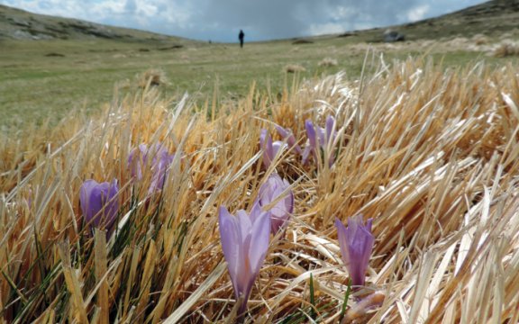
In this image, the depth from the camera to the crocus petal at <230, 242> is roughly 281 millimeters.
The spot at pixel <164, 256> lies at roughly 300 millimeters from the camera.
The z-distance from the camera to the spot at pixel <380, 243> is 337 millimeters.
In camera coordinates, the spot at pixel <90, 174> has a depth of 344 millimeters.
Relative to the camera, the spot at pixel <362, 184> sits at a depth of 365 millimeters.
